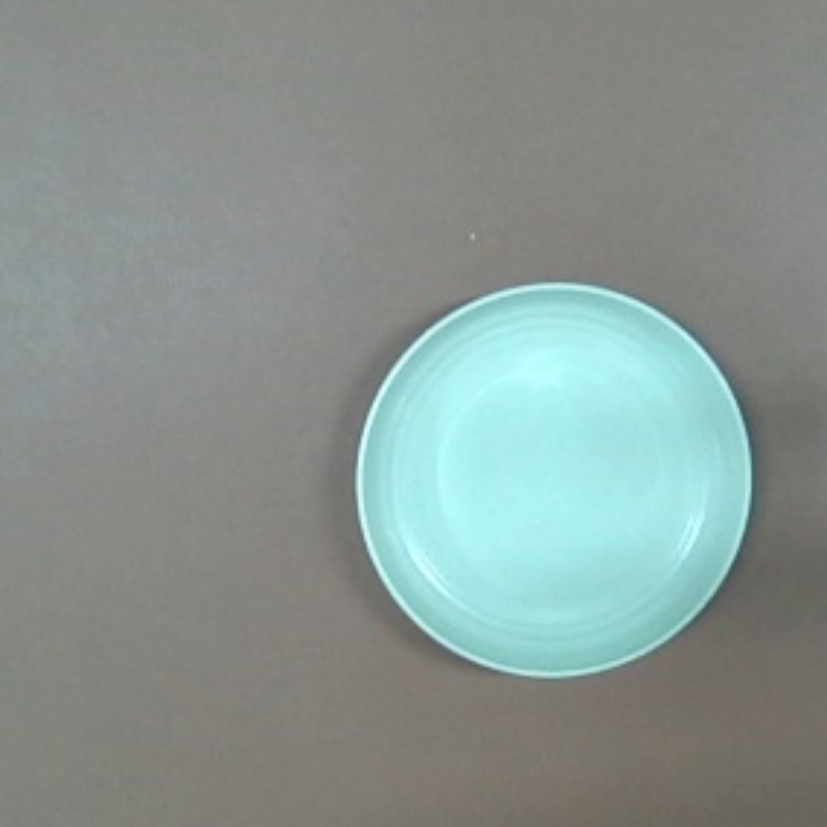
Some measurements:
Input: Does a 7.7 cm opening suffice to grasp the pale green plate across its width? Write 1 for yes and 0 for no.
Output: 0
